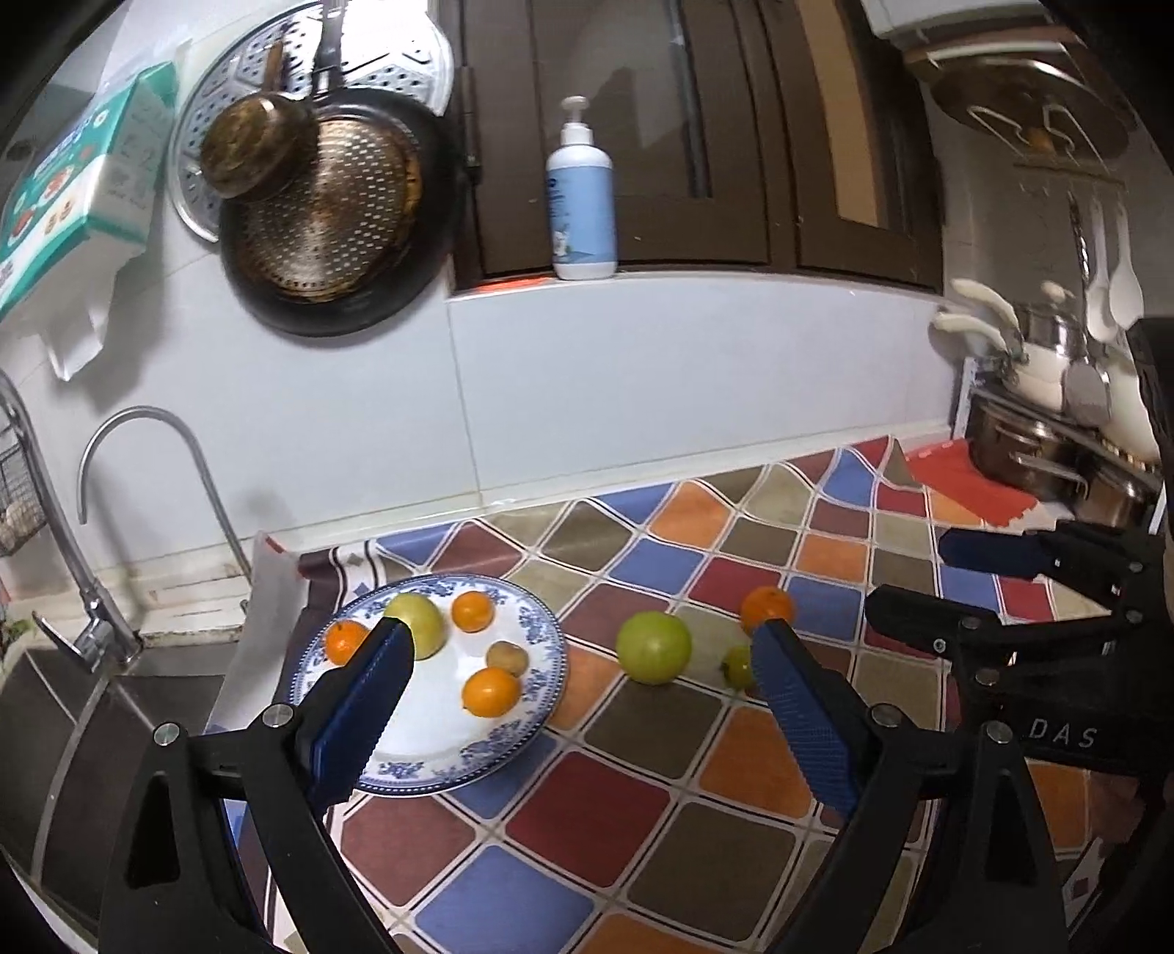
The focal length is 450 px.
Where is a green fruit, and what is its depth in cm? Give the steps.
Position in the image: (654, 643)
Endpoints: (615, 647), (691, 647)
Apparent size = 691 - 615 = 76 px
Real size ≈ 4.9 cm
Depth = focal length · real size / apparent size = 450 · 4.9 / 76 = 29.0 cm
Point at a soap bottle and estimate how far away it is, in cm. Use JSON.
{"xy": [580, 197], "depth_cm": 33.9}
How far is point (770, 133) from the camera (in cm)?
38.3
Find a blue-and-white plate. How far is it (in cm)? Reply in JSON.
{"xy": [434, 746], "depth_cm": 24.4}
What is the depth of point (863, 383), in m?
0.488
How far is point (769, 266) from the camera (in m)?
0.465
